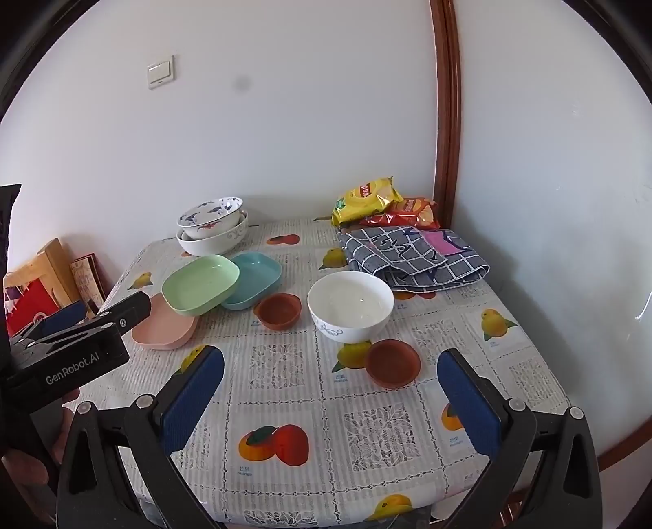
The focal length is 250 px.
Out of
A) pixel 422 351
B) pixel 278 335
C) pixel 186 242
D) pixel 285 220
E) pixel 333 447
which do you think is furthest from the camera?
pixel 285 220

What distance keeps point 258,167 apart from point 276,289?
0.391 m

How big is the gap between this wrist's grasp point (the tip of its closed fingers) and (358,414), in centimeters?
19.6

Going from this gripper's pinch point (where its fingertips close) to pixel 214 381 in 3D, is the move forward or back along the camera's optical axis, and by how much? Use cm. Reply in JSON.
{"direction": "back", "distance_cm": 3.2}

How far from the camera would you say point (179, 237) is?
54.4 cm

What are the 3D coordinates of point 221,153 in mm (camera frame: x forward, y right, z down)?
(592, -306, -348)

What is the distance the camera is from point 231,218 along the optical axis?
549 mm

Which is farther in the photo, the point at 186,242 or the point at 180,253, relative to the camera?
the point at 180,253

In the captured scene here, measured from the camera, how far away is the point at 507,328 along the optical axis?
1.150 feet

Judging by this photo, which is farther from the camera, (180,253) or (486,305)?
(180,253)

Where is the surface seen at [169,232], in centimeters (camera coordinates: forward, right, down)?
(68.9, -52.7, -14.6)

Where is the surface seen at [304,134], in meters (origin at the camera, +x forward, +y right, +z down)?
(0.605, -0.072, -0.392)

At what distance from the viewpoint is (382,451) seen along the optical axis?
0.761 feet

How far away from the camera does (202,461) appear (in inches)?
8.34

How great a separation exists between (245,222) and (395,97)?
0.548m

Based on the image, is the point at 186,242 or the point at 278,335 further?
the point at 186,242

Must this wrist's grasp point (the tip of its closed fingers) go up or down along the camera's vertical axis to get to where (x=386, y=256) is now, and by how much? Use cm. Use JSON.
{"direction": "up", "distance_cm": 7.8}

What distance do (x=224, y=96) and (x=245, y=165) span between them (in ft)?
0.715

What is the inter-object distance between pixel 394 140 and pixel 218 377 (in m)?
0.746

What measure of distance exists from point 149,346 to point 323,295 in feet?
1.021

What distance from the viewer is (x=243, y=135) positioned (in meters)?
0.577

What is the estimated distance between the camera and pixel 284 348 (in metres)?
0.359

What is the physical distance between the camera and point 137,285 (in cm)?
49.8

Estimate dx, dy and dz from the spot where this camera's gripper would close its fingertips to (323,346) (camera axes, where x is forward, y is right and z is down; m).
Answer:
(0.233, -0.013, 0.065)

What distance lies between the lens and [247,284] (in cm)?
47.6

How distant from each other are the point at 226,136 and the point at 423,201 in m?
0.557

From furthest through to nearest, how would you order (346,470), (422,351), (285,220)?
(285,220) → (422,351) → (346,470)
